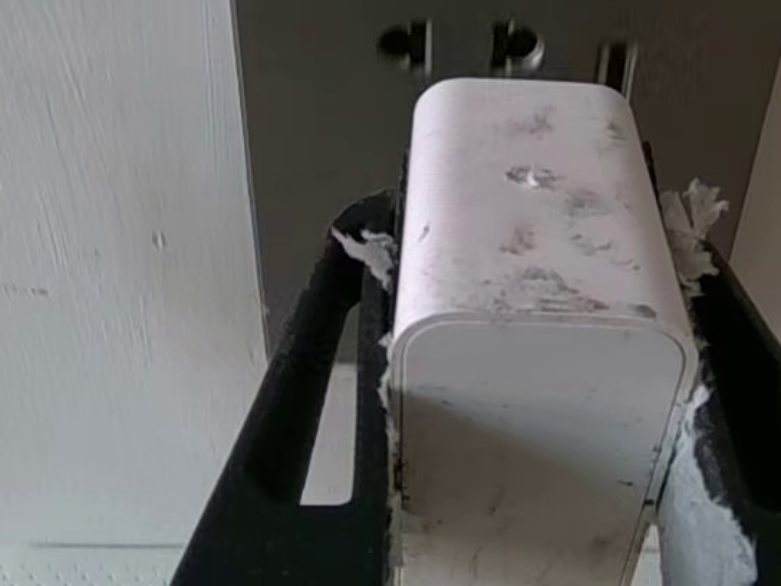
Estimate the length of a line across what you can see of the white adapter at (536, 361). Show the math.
Actual size ~ 2.9 cm
Opposite edges: (389, 351), (696, 373)
Size in pixels = sqrt((696 - 389)**2 + (373 - 351)**2) = 308 px
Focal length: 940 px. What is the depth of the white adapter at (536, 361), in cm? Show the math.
Depth = focal length * actual size / size in pixels = 940 * 2.9 / 308 = 8.9 cm
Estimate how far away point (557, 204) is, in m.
0.098
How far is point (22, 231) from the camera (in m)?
0.172
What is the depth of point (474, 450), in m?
0.093
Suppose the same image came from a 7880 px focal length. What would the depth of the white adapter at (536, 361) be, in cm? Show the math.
Depth = focal length * actual size / size in pixels = 7880 * 2.9 / 308 = 74.2 cm
